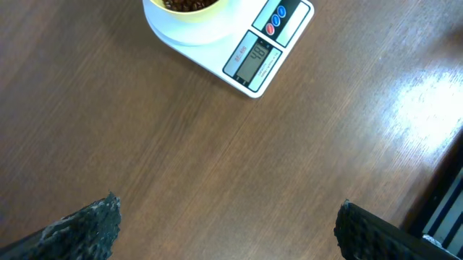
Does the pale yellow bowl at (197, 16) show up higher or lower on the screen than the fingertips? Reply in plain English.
The pale yellow bowl at (197, 16) is higher in the photo.
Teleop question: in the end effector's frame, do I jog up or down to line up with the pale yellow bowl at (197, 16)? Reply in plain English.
To aim directly at the pale yellow bowl at (197, 16), the end effector must shift, in its own frame, up.
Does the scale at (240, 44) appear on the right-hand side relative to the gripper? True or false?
true
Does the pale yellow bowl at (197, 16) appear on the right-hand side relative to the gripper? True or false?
false
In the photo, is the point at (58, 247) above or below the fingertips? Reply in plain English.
In the photo, the point at (58, 247) is below the fingertips.
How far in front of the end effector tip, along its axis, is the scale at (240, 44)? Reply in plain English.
The fingertips would come level with the scale at (240, 44) after a forward move of 26.2 cm.
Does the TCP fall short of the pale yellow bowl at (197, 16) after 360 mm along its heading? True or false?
false
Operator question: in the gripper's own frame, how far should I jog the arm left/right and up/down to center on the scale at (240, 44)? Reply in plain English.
To center the scale at (240, 44) on the tool axis, the gripper moves 1.2 cm right and 3.7 cm up.
